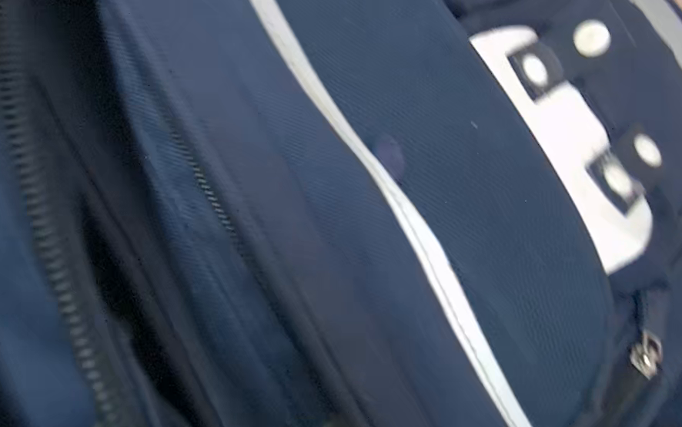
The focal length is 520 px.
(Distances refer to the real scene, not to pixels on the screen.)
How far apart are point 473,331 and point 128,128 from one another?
10.1 centimetres

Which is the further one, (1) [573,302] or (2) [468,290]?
(1) [573,302]

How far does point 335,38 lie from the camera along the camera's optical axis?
0.154 meters

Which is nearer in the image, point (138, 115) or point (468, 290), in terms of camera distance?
point (138, 115)

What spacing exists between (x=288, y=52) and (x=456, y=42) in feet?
0.233

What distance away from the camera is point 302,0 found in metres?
0.150

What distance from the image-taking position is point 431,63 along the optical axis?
0.174m

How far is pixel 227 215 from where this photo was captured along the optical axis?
0.367 ft

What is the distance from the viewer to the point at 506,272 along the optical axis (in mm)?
167

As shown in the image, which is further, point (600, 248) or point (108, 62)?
point (600, 248)

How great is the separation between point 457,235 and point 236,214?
0.072 meters

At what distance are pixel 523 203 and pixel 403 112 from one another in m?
0.050

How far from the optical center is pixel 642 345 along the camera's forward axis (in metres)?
0.220

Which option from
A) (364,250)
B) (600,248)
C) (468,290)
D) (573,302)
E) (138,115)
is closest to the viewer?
(138,115)

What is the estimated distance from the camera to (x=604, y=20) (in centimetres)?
26.3

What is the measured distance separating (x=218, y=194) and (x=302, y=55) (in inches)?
2.00

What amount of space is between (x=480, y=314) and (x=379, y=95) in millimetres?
63

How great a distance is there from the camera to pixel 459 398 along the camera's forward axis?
0.451 feet

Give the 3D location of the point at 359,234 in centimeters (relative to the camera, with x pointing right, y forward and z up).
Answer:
(0.3, 13.4, -0.4)

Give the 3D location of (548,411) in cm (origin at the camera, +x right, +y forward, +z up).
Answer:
(5.2, 15.8, -4.8)

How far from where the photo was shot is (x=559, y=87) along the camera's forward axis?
9.40 inches

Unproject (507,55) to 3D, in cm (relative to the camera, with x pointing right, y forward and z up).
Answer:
(6.4, 21.9, 6.0)

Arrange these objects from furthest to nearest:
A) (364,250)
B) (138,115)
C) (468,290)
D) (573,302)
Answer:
(573,302)
(468,290)
(364,250)
(138,115)
